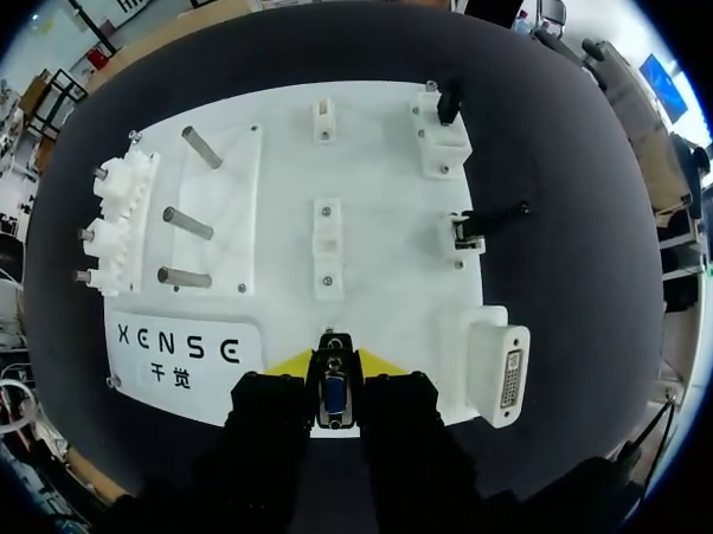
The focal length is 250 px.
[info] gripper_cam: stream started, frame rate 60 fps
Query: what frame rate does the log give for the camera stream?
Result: 60 fps
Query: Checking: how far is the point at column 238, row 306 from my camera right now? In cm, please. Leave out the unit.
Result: 13.9
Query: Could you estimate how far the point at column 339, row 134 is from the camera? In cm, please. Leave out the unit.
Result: 15.3
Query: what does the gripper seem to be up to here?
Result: plugging in a connector
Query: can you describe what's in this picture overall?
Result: a gripper with black jaws and yellow tips is holding a small connector with a blue insert over a white board on a dark round table. the board has metal pegs on the left, white blocks and connectors on the right, and a plate marked xense. a cluttered workspace shows around the edges.
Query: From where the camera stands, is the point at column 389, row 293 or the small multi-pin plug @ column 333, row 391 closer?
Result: small multi-pin plug @ column 333, row 391
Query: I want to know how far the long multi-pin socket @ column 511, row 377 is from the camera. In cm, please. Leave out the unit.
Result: 8.2
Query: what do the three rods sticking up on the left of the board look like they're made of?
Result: metal
